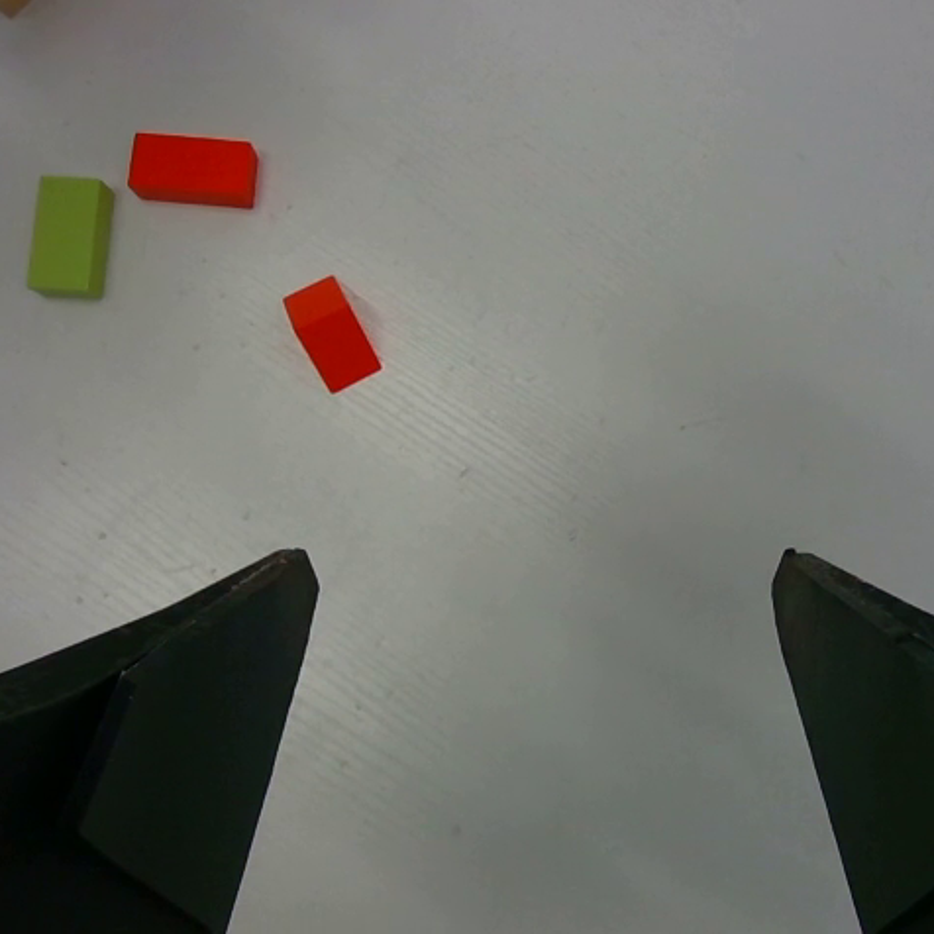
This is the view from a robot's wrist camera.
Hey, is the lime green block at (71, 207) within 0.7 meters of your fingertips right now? yes
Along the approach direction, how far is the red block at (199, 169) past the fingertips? 8.9 inches
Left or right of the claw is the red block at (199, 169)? left
